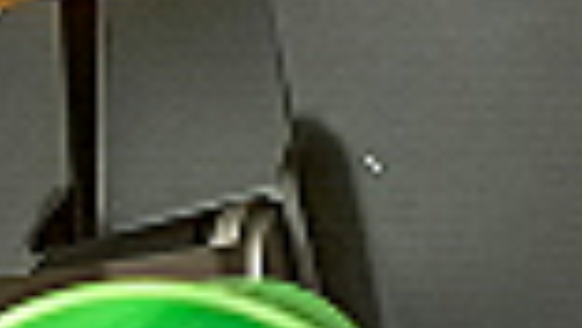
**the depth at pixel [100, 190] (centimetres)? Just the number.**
55.2

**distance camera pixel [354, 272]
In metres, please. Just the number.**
0.415

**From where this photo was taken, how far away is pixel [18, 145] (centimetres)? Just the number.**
56.3

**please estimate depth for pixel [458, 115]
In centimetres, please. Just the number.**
41.2

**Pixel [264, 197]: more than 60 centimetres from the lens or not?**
nope

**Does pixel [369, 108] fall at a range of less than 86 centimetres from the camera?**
yep

